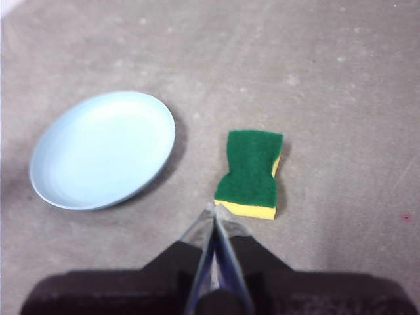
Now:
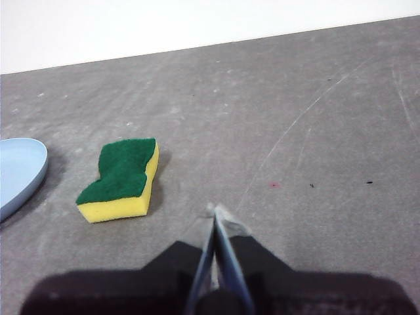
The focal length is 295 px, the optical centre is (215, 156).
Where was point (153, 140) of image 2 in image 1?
[280, 135]
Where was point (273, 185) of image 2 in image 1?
[406, 217]
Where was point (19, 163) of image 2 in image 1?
[143, 121]
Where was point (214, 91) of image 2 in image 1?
[339, 60]
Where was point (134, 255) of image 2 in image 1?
hidden
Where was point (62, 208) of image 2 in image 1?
[192, 186]
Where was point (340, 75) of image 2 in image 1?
out of view
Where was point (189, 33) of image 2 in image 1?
out of view
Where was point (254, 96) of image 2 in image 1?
[388, 80]
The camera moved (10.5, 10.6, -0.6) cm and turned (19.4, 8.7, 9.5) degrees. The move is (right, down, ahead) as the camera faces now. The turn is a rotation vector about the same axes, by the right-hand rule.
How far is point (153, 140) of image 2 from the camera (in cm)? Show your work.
In image 1: (280, 135)
Lens distortion: small
With the camera's turn undone = (280, 135) rotated by (-19.4, -8.7, -9.5) degrees = (239, 229)
Disparity in y = 229 - 140 = 89 px
Pixels from centre = 229 - 156 = 73 px
Depth = (focal length * move down - pixels from centre * move ahead) / disparity = (295 * 10.6 - 73 * (-0.6)) / 89 = (3127 - (-43.8)) / 89 = 3170.8 / 89 = 35.6 cm
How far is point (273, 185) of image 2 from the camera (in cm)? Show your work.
In image 1: (406, 217)
Lens distortion: small
With the camera's turn undone = (406, 217) rotated by (-19.4, -8.7, -9.5) degrees = (381, 290)
Disparity in x = 381 - 273 = 108 px
Pixels from centre = 381 - 215 = 166 px
Depth = (focal length * move right - pixels from centre * move ahead) / disparity = (295 * 10.5 - 166 * (-0.6)) / 108 = (3097.5 - (-99.6)) / 108 = 3197.1 / 108 = 29.6 cm
